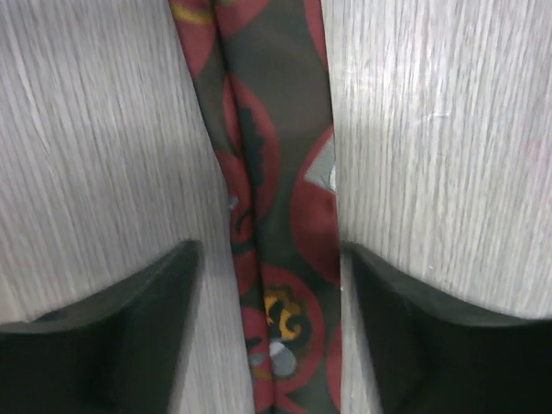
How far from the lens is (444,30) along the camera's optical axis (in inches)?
4.84

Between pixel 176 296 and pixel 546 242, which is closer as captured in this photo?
pixel 176 296

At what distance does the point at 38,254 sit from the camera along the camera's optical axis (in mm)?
155

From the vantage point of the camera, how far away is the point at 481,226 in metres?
0.150

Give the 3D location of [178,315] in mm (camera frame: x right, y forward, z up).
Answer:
(-31, 115, -35)

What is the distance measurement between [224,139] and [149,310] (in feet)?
0.207

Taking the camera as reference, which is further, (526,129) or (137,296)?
(526,129)

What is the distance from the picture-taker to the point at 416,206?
147 millimetres

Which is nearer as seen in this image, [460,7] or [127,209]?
[460,7]

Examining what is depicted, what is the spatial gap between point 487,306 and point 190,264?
13.6 cm

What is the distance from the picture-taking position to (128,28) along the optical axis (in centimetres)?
12.3

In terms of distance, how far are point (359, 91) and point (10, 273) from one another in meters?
0.166

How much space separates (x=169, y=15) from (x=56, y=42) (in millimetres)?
41

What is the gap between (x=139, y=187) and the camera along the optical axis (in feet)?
0.472

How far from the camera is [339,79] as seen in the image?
0.129 metres

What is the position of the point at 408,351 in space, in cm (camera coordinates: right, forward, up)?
(3.0, 8.0, -3.2)

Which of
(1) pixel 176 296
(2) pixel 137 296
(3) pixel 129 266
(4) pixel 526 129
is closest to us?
(2) pixel 137 296

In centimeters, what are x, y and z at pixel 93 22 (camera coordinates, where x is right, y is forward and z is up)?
(-6.2, 12.2, 6.3)

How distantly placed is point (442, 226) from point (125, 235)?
0.133 metres

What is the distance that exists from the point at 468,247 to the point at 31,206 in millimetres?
184

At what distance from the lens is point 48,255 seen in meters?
0.155

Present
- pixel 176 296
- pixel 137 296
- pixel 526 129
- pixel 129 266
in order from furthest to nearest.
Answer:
pixel 129 266 > pixel 526 129 > pixel 176 296 > pixel 137 296

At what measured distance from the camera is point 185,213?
5.83 inches
